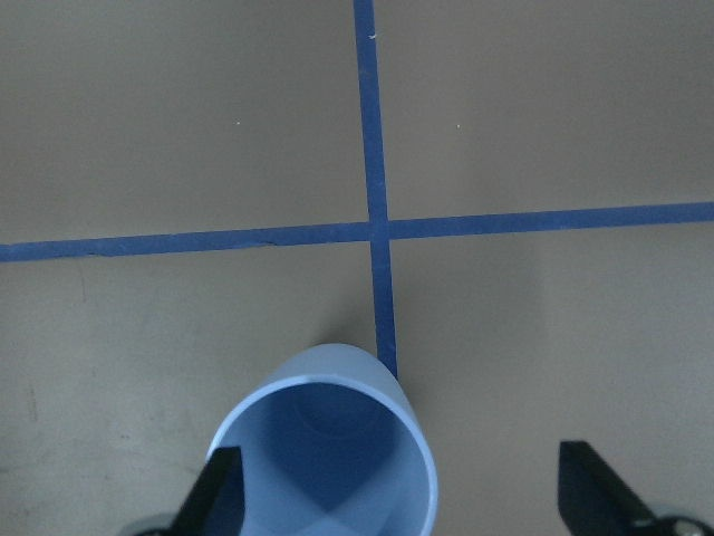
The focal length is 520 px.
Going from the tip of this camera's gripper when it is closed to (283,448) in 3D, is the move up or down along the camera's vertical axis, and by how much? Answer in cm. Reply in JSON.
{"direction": "down", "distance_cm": 2.8}

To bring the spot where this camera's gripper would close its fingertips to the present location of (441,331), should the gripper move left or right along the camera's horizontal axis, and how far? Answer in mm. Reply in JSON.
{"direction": "right", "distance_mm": 31}

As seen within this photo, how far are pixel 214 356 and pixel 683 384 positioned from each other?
0.249 metres

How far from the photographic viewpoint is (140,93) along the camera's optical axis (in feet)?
0.881

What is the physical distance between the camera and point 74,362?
0.917 ft

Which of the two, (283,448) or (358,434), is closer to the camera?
(283,448)

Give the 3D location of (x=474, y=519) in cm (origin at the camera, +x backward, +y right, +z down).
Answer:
(-28.0, 6.2, 13.6)

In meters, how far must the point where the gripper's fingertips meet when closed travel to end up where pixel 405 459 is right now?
0.067

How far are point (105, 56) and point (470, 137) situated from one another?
0.633 feet

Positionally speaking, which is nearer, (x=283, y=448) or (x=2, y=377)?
(x=283, y=448)

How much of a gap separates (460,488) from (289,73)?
0.237 meters

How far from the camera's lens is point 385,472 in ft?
0.767

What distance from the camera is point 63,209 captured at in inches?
10.78

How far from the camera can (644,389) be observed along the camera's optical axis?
274 mm

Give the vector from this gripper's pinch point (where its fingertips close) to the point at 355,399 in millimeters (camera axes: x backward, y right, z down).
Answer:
(-115, -14, 12)

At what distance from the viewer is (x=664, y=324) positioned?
27.1 cm

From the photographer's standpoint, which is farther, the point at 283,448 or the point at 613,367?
the point at 613,367

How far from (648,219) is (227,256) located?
0.220 metres

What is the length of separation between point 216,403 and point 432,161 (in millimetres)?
172

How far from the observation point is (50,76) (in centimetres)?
26.9

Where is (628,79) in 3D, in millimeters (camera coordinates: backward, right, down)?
(-263, 137, -96)

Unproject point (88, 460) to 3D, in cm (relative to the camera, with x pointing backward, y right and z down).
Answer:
(-28.3, -14.8, 10.5)

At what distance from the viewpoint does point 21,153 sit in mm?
272

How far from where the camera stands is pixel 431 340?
274 millimetres

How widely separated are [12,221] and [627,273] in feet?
1.066
